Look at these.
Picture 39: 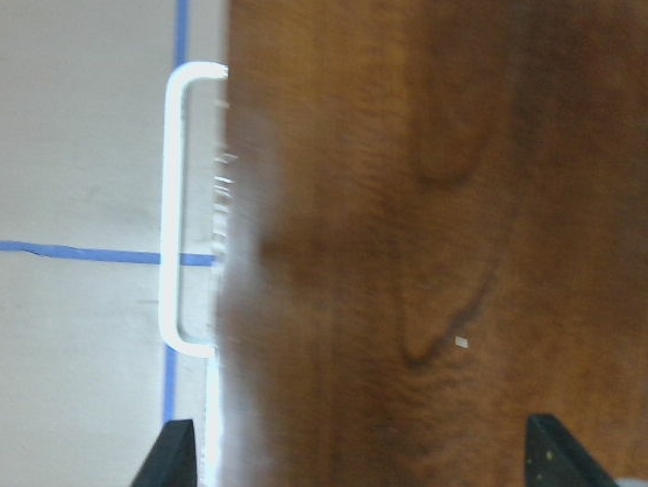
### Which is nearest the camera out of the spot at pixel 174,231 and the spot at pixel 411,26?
spot at pixel 411,26

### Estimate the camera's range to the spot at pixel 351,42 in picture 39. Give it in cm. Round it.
24

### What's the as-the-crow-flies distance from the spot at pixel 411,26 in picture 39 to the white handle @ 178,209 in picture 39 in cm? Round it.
28

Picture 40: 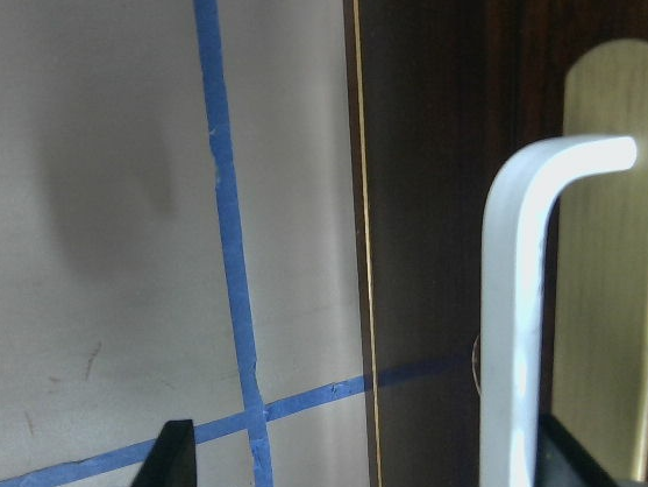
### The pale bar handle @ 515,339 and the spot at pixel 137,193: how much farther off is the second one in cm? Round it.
11

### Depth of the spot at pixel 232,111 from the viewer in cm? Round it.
24

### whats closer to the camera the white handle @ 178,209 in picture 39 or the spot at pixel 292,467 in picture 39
spot at pixel 292,467 in picture 39

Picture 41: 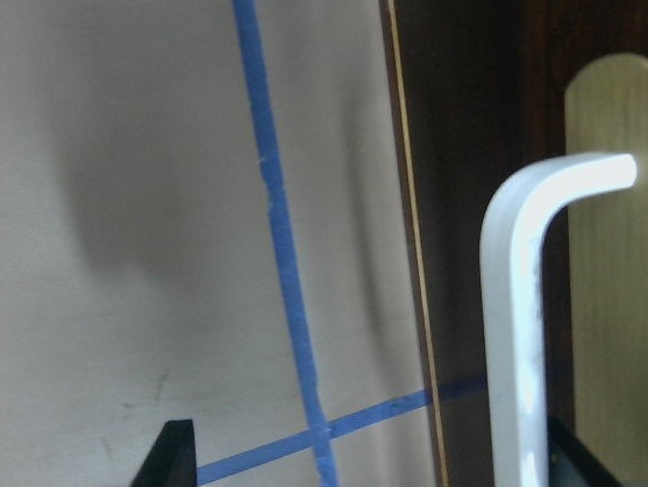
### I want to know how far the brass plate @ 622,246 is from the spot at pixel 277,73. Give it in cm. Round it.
16

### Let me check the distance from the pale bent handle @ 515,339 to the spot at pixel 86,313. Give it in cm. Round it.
18

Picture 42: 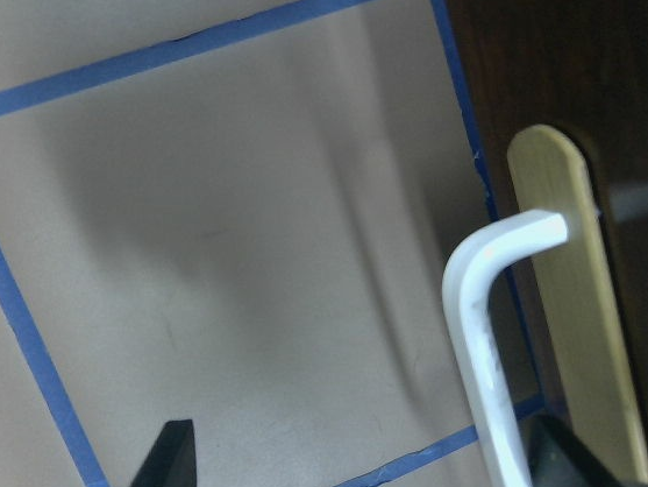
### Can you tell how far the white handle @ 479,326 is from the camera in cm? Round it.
17

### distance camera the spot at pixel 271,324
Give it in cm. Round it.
27

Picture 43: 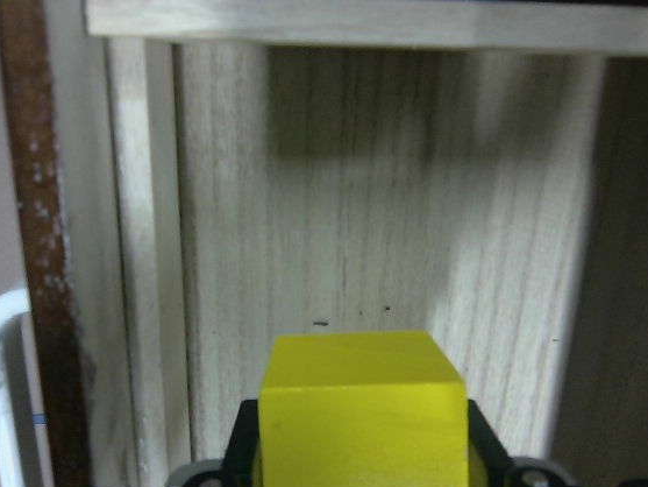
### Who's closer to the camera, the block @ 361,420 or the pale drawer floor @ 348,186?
block

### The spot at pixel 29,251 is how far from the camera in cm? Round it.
11

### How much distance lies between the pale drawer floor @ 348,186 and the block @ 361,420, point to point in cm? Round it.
8

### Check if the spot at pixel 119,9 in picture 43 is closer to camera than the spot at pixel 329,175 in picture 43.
Yes

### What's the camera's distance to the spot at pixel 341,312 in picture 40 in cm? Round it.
29

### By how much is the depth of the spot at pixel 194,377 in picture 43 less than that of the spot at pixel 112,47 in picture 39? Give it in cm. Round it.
24

